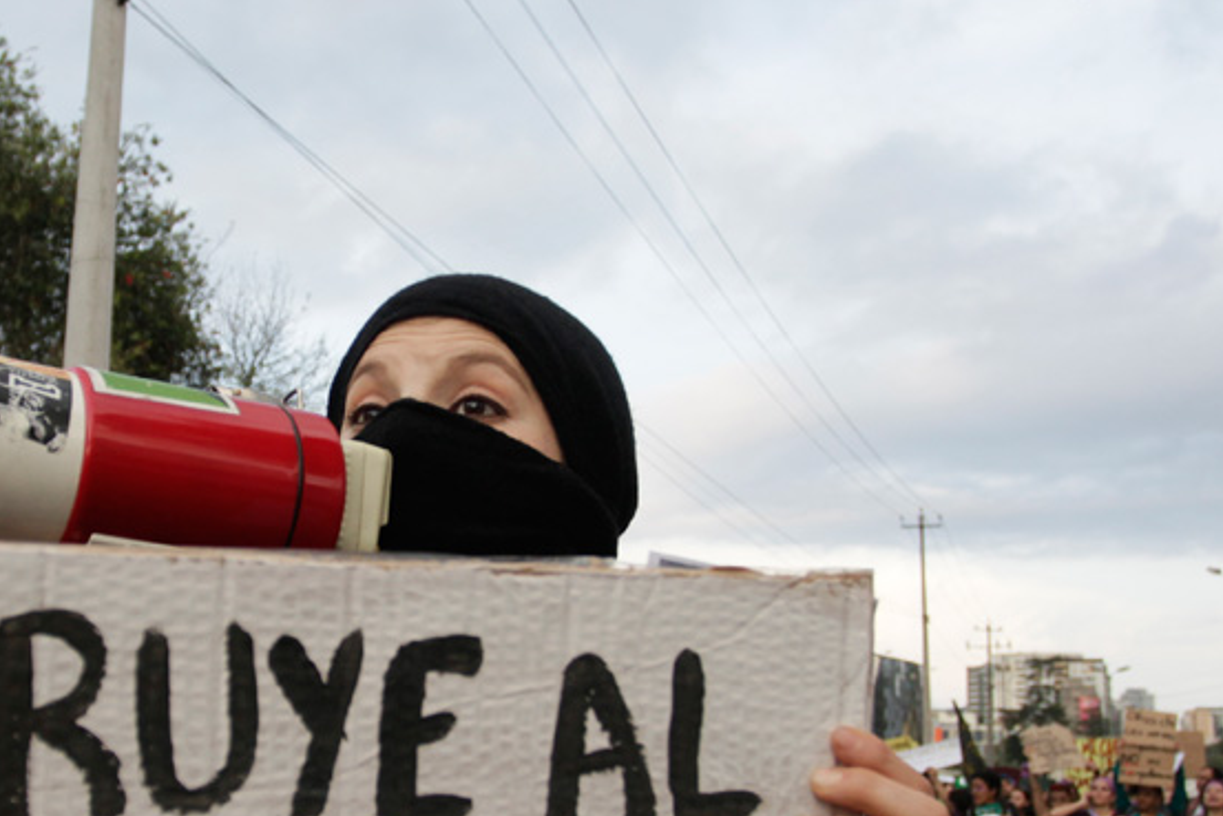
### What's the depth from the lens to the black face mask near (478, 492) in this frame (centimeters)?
~117.8 centimeters

